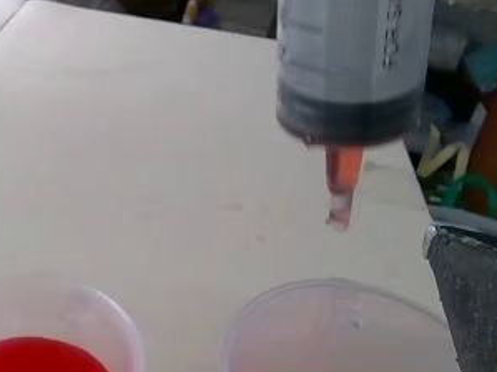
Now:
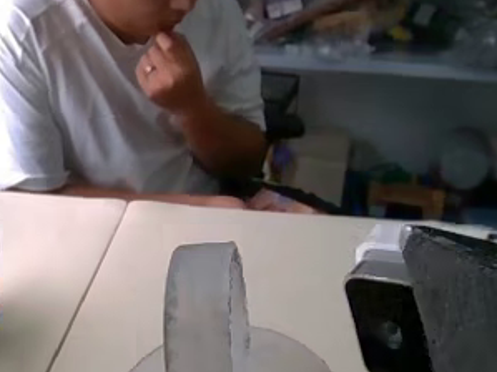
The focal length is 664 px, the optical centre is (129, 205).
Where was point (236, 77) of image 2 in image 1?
out of view
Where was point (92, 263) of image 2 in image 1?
out of view
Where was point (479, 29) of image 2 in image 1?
out of view
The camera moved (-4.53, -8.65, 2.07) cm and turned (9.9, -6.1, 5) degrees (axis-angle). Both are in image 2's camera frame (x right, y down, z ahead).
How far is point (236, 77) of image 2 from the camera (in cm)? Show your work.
In image 1: out of view, so can't triangulate
Estimated depth ≈ 103.3 cm
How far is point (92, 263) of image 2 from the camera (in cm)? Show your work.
In image 1: out of view, so can't triangulate
Estimated depth ≈ 62.3 cm
